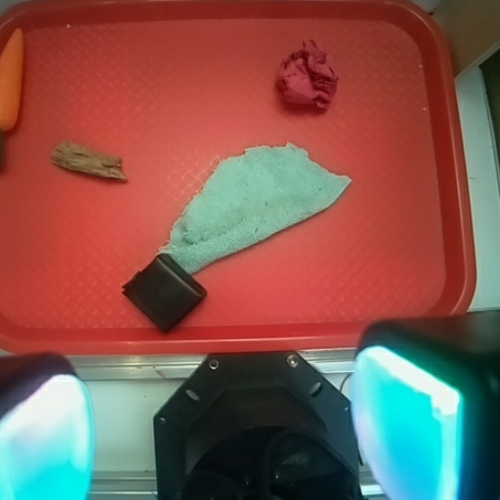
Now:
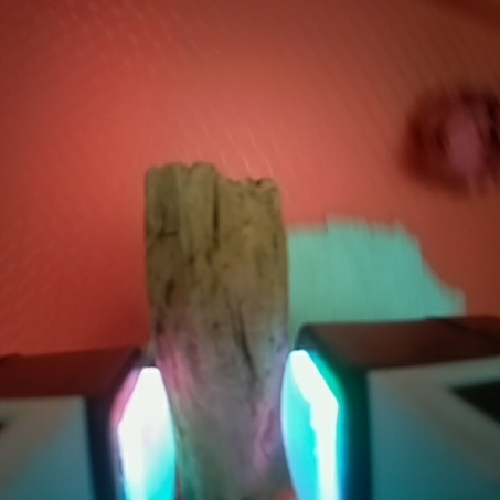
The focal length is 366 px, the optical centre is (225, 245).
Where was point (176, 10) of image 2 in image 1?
[135, 64]
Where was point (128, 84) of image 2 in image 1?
[117, 108]
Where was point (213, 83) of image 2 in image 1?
[164, 95]
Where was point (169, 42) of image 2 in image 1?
[135, 81]
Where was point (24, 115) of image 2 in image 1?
[62, 138]
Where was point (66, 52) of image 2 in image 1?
[80, 99]
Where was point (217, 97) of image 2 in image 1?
[168, 102]
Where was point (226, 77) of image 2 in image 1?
[171, 91]
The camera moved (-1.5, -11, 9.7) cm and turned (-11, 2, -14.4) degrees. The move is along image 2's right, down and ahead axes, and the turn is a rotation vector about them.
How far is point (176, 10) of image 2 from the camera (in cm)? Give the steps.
Match in image 1: (135, 64)
Lens distortion: too large to triangulate
Estimated depth ≈ 16.3 cm
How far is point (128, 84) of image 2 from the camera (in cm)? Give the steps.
Match in image 1: (117, 108)
Lens distortion: small
Without the rotation = (117, 108) rotated by (11, -2, 14.4) degrees = (142, -9)
Disparity in y = -9 - 84 = -93 px
Pixels from centre = -9 - 245 = -254 px
Depth = (focal length · move down - pixels from centre · move ahead) / disparity = (366 · (-11) - (-254) · 9.7) / (-93) = (-4026 - (-2463.8)) / (-93) = -1562.2 / (-93) = 16.8 cm
